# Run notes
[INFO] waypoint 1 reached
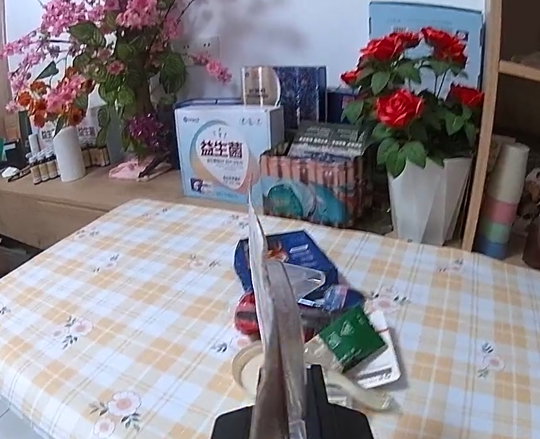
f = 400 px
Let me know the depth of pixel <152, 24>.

The range from the camera to pixel <152, 24> is 1059mm.

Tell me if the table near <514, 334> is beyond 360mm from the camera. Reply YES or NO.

YES

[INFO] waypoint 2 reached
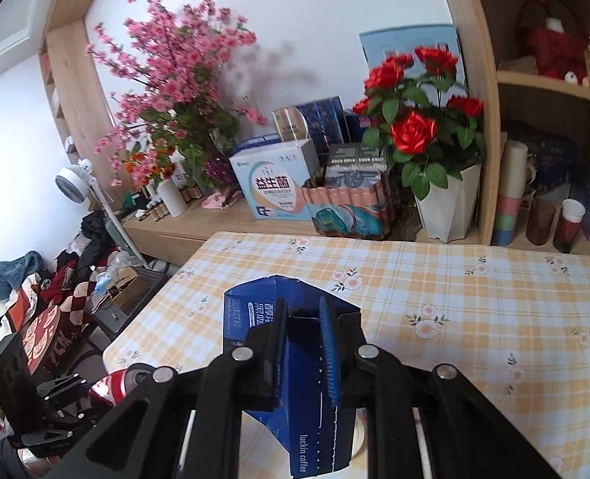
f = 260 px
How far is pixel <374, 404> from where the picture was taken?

From the look of it, pixel <374, 404> is 60mm from the camera.

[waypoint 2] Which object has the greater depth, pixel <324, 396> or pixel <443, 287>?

Seen from the camera, of pixel <324, 396> and pixel <443, 287> the further one is pixel <443, 287>.

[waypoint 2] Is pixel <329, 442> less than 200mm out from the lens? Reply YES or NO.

YES

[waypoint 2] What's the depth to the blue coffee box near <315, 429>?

The distance between the camera and the blue coffee box near <315, 429> comes out to 117mm.

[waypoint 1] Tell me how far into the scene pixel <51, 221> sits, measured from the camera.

Looking through the camera, pixel <51, 221> is about 1270mm away.

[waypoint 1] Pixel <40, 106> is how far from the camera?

The picture puts pixel <40, 106> at a depth of 1208mm.

